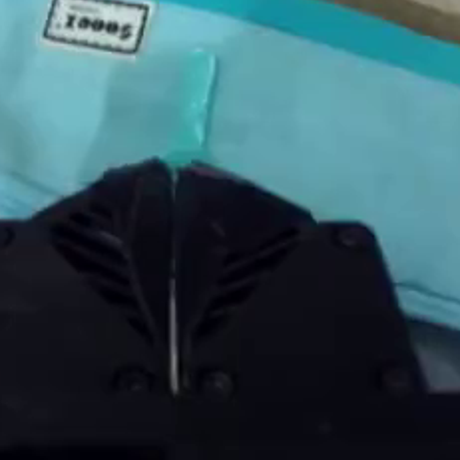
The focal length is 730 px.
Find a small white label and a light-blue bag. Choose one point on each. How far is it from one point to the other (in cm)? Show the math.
Small white label: at (94, 20), depth ≈ 23.1 cm
Light-blue bag: at (116, 56), depth ≈ 22.6 cm
Gap in the image plane ≈ 1.4 cm
Depth gap = 23.1 − 22.6 = 0.5 cm
Distance = √(gap in the image plane² + depth gap²) = √(1.4² + 0.5²) = 1.5 cm
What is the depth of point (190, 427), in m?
0.106
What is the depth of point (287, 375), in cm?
12.6
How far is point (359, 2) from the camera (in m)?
0.257
